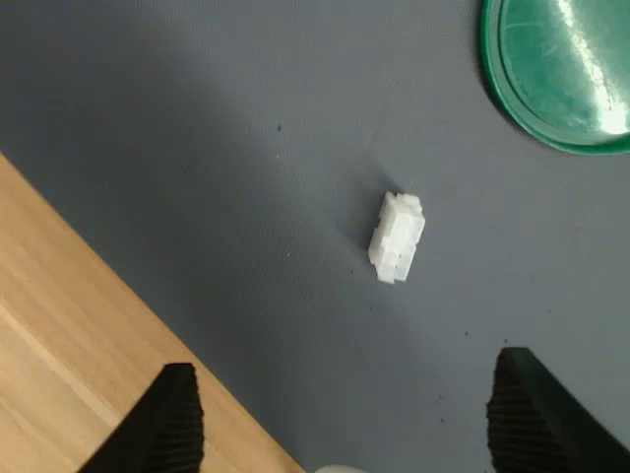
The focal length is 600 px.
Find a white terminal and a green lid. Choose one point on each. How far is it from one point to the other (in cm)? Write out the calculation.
White terminal: at (397, 237), depth ≈ 19.7 cm
Green lid: at (560, 75), depth ≈ 19.6 cm
Difference across the image ≈ 7.5 cm
Depth difference = 19.7 − 19.6 = 0.1 cm
Straight-line distance = √(difference across the image² + depth difference²) = √(7.5² + 0.1²) = 7.5 cm
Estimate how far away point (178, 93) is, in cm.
20.2
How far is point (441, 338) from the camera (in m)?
0.229
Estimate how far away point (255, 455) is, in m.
0.242
